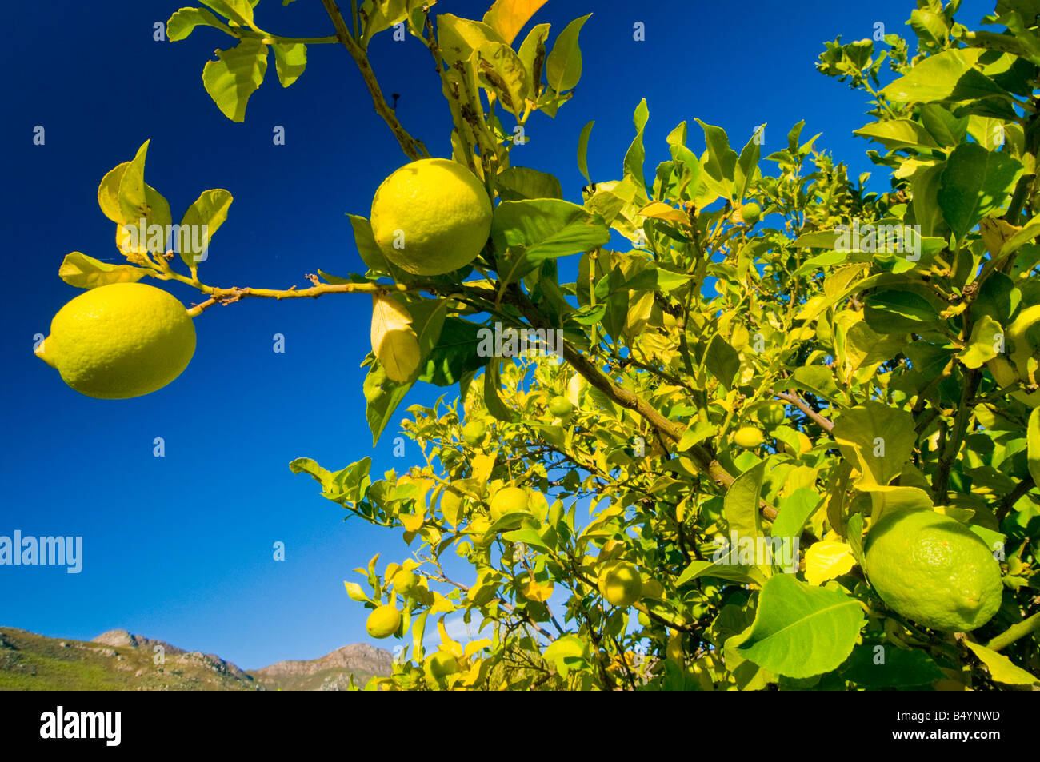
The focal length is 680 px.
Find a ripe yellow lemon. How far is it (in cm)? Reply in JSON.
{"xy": [121, 341], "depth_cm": 39.2}
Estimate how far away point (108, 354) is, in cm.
39.4
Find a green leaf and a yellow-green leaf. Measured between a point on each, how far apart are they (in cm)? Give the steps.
Green leaf: pixel (801, 628), depth ≈ 42.3 cm
Yellow-green leaf: pixel (96, 271), depth ≈ 42.5 cm
Difference in the image plane ≈ 49.2 cm
Depth difference = 42.5 − 42.3 = 0.2 cm
Distance = √(difference in the image plane² + depth difference²) = √(49.2² + 0.2²) = 49.2 cm
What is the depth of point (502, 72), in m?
0.462
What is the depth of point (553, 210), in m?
0.415
